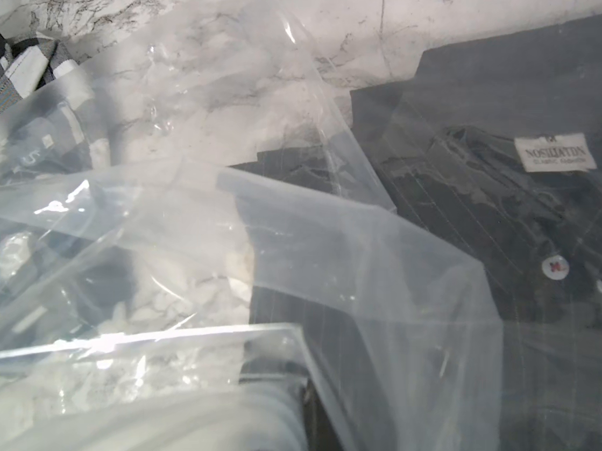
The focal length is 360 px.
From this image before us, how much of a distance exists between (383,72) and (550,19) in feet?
0.374

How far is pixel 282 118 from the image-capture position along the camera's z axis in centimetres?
28.2

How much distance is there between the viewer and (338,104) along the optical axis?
0.884ft

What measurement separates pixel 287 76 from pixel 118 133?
0.548 feet

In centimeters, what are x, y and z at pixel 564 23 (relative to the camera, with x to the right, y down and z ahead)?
(18.1, -13.0, 23.8)

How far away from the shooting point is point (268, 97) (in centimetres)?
28.9

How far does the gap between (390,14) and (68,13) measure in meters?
0.352

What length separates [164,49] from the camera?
0.333 meters

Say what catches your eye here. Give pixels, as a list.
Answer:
- dark shirt (586, 235)

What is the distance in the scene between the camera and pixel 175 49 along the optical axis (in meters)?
0.330

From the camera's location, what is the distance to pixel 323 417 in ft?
0.267

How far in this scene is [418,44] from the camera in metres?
0.260

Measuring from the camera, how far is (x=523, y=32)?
0.244 metres

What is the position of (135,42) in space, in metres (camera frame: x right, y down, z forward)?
(-0.162, -0.168, 0.347)
